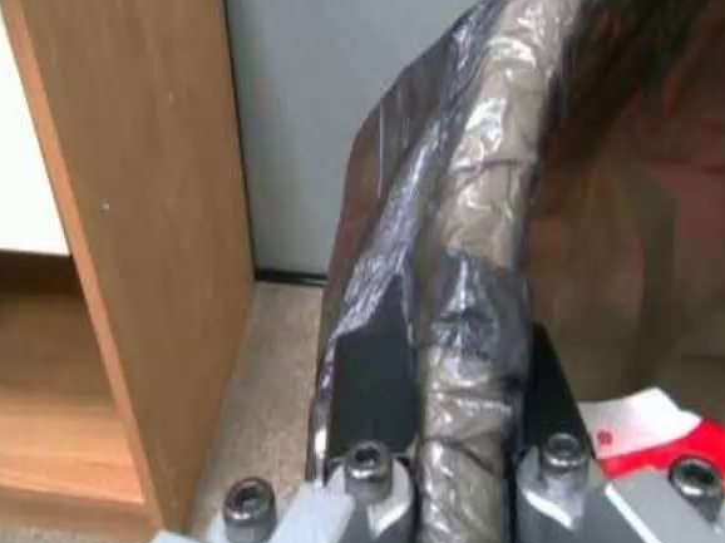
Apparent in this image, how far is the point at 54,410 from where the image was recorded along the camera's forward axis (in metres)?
0.614

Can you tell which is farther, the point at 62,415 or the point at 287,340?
the point at 287,340

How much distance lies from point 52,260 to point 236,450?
0.997 ft

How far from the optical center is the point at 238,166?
2.341ft

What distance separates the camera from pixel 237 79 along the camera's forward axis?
2.215ft

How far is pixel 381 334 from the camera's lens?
0.129 meters

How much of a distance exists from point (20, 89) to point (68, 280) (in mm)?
419

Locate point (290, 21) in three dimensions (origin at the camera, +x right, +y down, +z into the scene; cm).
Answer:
(-7.3, -19.1, 63.2)

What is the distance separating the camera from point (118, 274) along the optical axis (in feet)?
1.460

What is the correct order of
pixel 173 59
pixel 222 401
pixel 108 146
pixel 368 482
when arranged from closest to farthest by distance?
pixel 368 482, pixel 108 146, pixel 173 59, pixel 222 401

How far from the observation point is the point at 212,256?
64.4cm

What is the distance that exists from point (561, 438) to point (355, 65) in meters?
0.574

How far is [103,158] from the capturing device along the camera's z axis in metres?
0.417

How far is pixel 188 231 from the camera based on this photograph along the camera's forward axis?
0.574m

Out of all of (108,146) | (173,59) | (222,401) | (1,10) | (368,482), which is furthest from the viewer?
(222,401)

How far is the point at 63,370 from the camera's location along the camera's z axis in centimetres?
64.6

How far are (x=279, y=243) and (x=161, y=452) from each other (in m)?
0.302

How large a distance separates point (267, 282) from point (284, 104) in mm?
201

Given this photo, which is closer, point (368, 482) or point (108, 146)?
point (368, 482)

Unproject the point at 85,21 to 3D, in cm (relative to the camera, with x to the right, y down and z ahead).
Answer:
(-17.2, -11.6, 38.8)

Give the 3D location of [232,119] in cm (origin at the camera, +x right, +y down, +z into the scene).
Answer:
(-14.2, -12.5, 67.9)

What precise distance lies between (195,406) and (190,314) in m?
0.074

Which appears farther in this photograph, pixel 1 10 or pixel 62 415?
pixel 62 415
